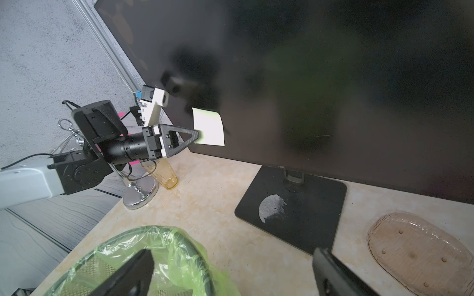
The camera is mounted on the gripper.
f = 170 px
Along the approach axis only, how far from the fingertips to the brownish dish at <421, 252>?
14.1 centimeters.
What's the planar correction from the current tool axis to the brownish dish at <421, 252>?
34.9 centimeters to the right and 20.5 centimeters down.
